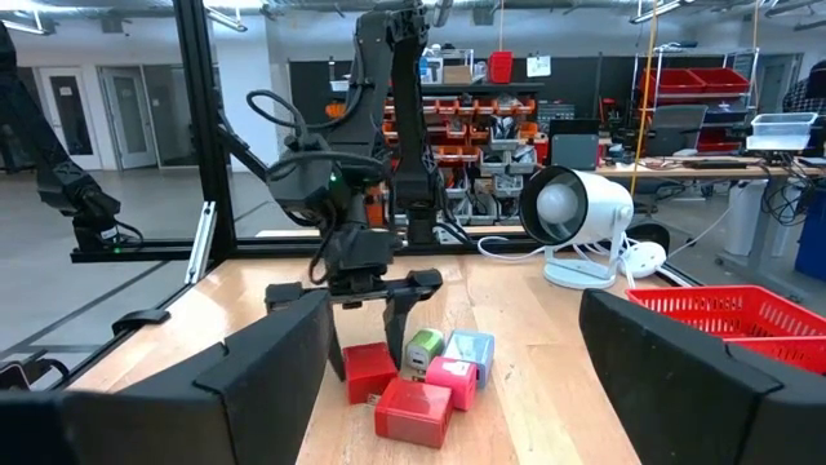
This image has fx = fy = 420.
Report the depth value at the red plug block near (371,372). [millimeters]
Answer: 371mm
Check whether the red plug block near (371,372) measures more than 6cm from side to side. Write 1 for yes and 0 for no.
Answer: 0
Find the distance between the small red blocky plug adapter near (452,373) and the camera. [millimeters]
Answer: 352mm
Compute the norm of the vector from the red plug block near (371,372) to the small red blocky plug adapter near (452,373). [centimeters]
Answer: 7.4cm
